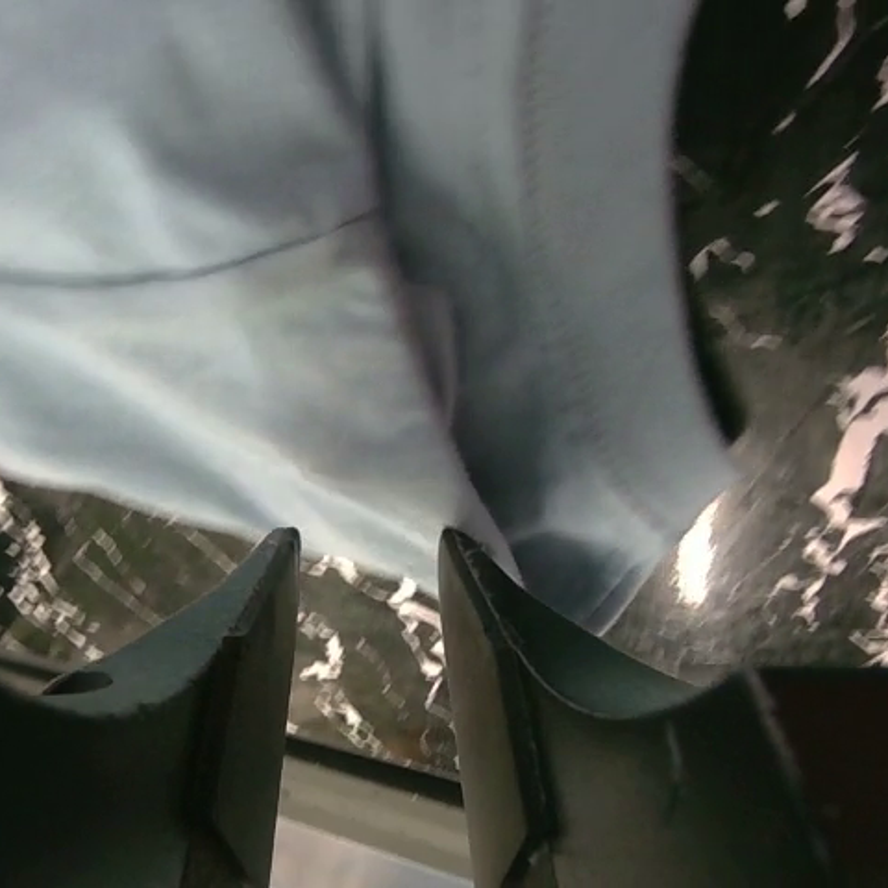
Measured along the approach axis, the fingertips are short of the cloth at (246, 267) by 0.033 metres.
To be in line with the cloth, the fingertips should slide 0.022 metres to the left.
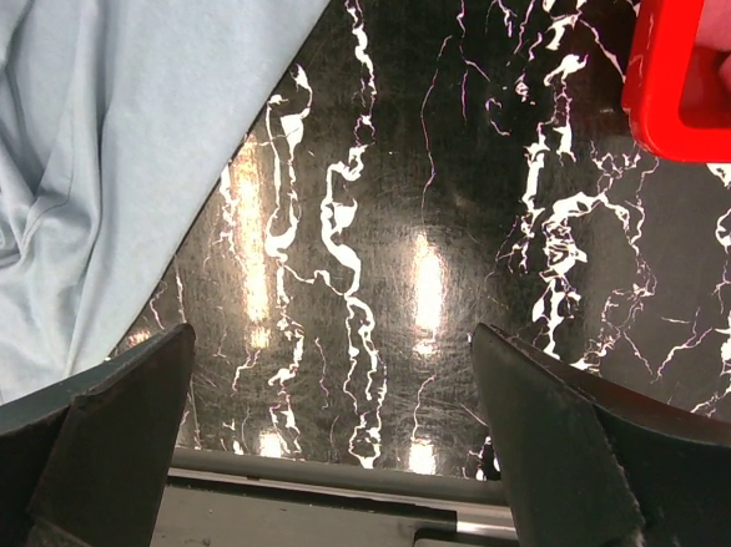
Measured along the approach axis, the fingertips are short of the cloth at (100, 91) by 0.207 metres.
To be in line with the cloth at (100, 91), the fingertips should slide 0.148 metres to the left.
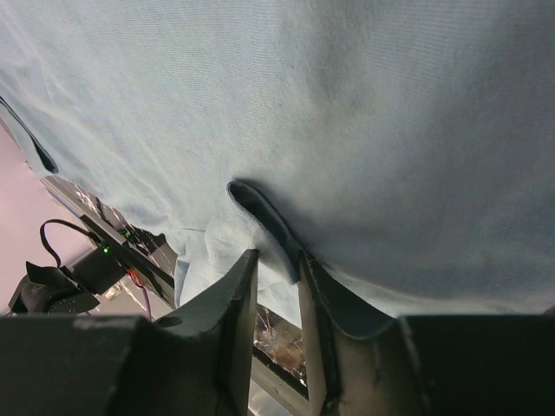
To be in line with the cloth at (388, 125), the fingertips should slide 0.030 metres to the right.
